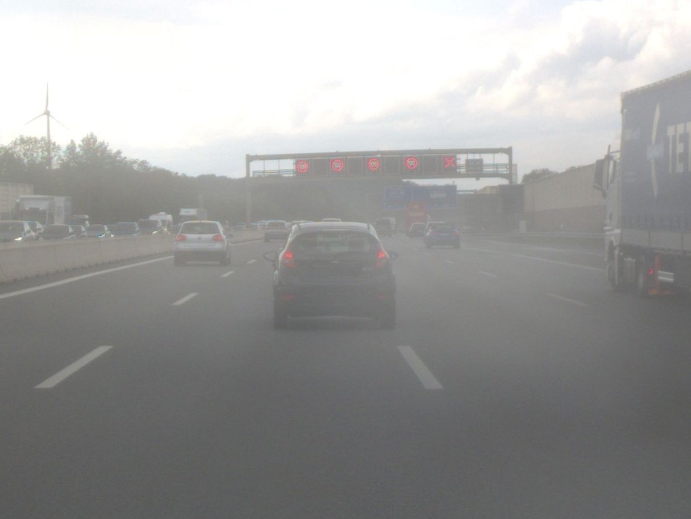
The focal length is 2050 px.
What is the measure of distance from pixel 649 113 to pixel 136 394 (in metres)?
24.1

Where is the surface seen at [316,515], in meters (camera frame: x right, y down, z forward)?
(-0.15, 1.32, 10.67)

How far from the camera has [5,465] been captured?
41.2 ft

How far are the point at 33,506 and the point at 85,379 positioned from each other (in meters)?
8.45

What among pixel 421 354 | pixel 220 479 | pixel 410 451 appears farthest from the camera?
pixel 421 354

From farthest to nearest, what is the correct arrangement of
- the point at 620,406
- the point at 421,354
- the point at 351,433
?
1. the point at 421,354
2. the point at 620,406
3. the point at 351,433

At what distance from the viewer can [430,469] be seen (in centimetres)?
1245

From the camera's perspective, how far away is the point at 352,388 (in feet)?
60.4

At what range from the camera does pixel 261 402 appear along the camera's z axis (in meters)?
17.0

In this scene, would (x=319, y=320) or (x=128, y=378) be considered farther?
(x=319, y=320)

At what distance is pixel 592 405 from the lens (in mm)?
16613

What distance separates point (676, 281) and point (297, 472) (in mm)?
26186

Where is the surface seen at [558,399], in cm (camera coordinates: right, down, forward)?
(180, 117, 1726)

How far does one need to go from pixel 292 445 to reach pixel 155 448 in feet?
3.07

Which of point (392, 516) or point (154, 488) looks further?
point (154, 488)

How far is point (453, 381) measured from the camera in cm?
1908

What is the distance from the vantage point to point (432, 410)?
16219mm

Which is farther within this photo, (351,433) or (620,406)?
(620,406)

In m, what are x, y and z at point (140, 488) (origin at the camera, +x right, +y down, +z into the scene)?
(-1.15, 1.28, 11.50)

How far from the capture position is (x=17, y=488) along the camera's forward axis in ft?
37.7

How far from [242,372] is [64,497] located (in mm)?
9167

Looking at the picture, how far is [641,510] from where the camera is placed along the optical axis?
35.2ft

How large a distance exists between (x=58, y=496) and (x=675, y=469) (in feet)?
12.3
